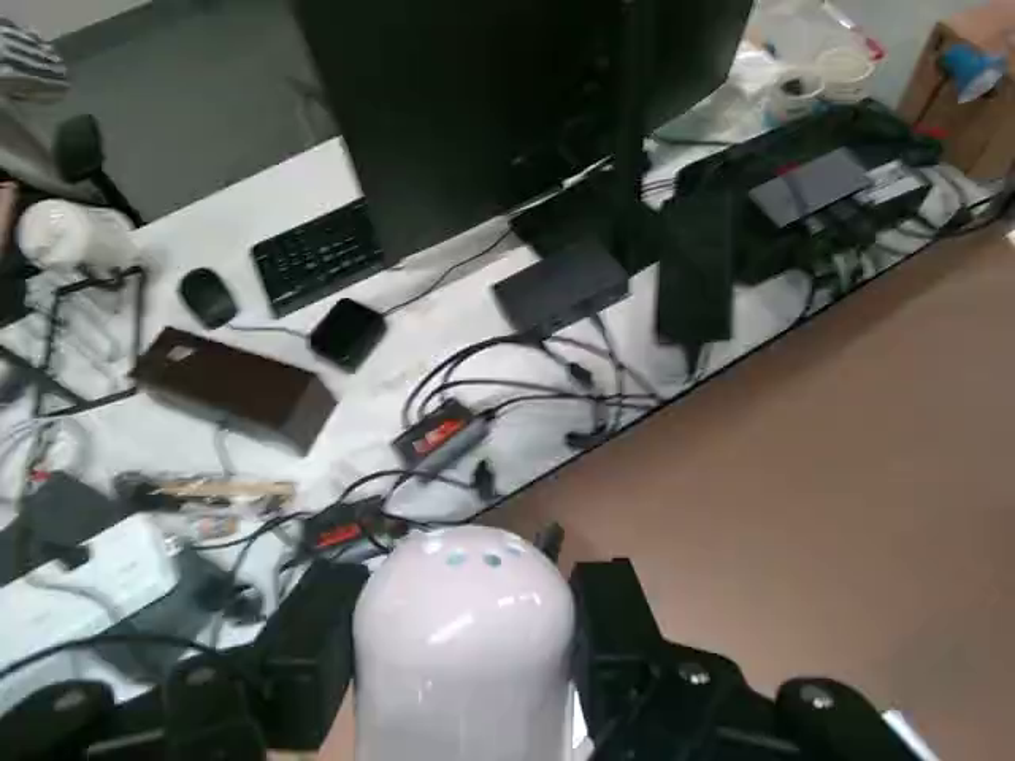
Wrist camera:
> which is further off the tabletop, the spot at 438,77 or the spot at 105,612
It's the spot at 438,77.
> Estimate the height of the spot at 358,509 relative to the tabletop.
Its height is 0.9 inches.
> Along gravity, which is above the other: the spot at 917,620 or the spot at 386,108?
The spot at 386,108 is higher.
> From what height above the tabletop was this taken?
The camera is at 23.9 inches.
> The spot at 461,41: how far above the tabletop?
Its height is 12.2 inches.
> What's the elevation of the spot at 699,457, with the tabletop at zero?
Its height is 0.0 inches.
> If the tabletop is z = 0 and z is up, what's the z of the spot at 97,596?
It's 3.4 inches up.
